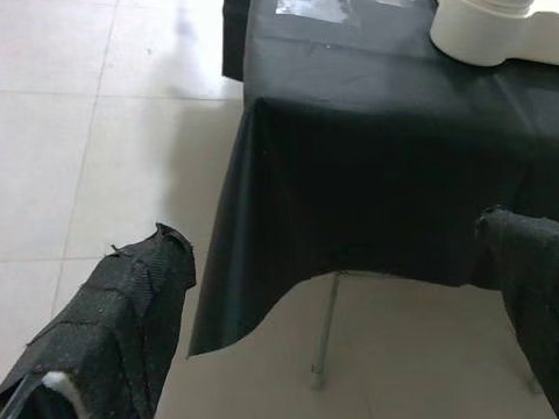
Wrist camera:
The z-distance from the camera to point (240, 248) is 0.266 m.
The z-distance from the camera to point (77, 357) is 0.064 m.
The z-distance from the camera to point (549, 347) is 0.076 m.
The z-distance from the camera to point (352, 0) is 0.339 m.
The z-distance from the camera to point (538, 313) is 0.080 m.
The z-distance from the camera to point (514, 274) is 0.089 m.
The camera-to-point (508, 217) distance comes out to 0.094 m.
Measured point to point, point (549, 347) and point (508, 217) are 0.028 m apart.
